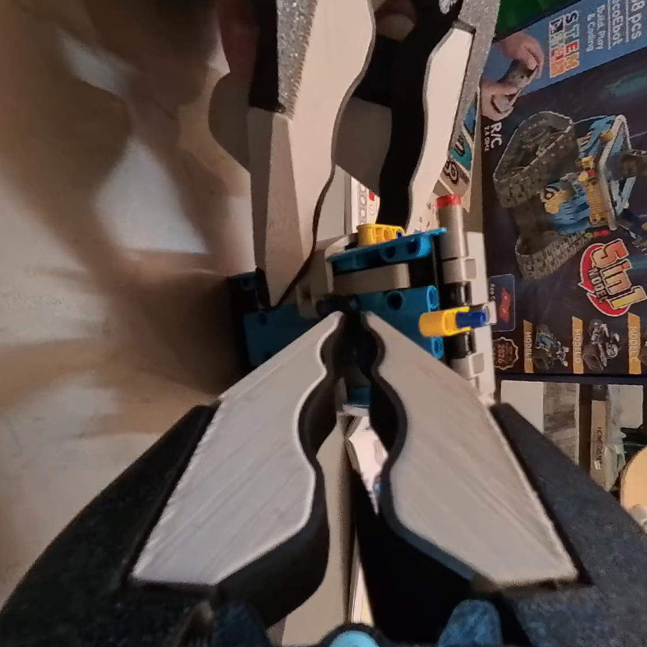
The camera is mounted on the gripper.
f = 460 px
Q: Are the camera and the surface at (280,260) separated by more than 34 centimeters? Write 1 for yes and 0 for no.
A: 0
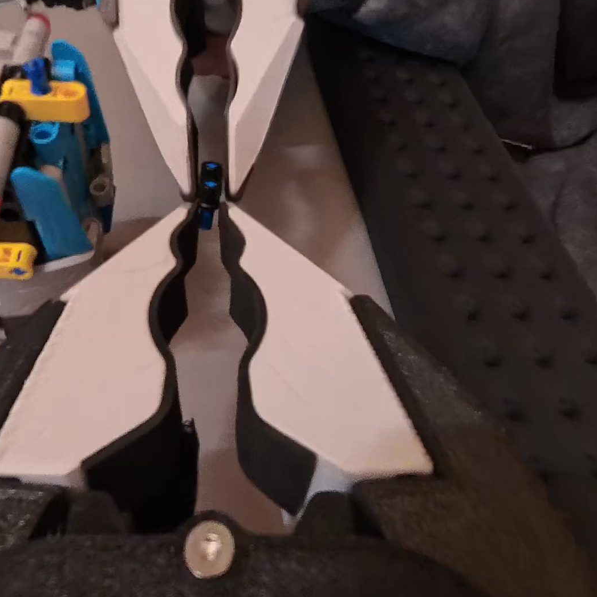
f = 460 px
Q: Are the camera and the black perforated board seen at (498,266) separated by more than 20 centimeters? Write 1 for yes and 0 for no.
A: 1
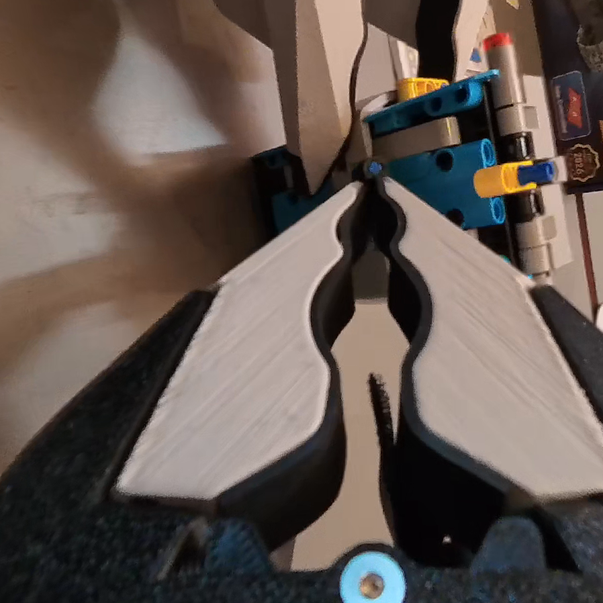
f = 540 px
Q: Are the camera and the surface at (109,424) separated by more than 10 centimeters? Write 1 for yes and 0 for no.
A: 0
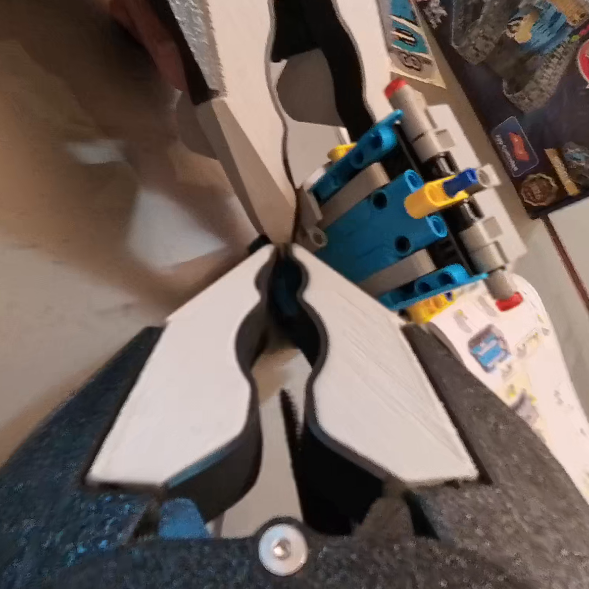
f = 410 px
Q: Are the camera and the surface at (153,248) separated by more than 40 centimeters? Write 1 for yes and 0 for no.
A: 0
